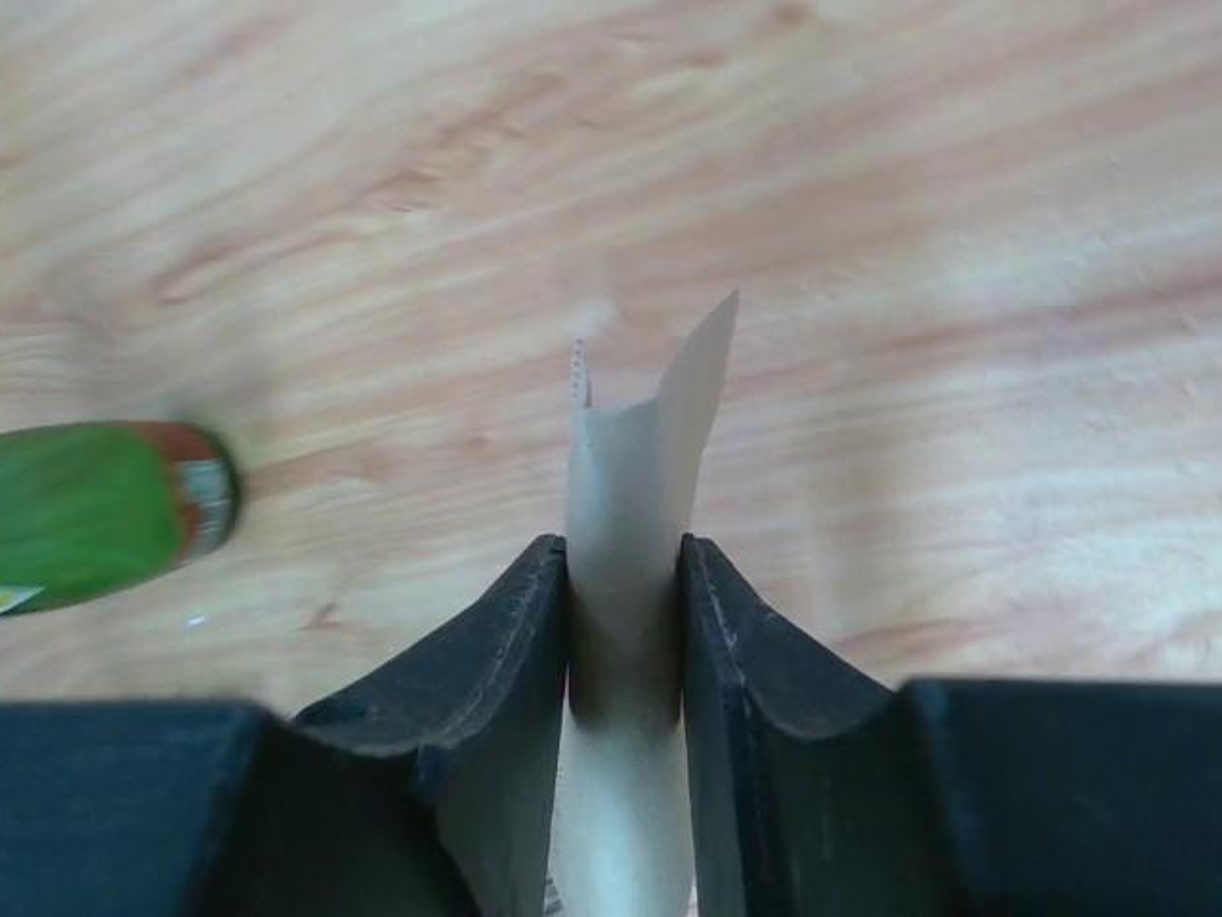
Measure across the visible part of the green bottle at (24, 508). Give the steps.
Actual size ≈ 6.3 cm
Opposite edges: (13, 431), (39, 609)
Size in the image = √((39 - 13)² + (609 - 431)²) = 180 px
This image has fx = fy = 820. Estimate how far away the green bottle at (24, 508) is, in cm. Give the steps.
Depth = focal length · actual size / size in the image = 820 · 6.3 / 180 = 28.7 cm
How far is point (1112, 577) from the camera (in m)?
0.248
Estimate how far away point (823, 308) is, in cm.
26.7
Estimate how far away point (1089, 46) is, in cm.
23.2
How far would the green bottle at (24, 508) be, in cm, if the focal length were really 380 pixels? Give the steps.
Depth = focal length · actual size / size in the image = 380 · 6.3 / 180 = 13.3 cm
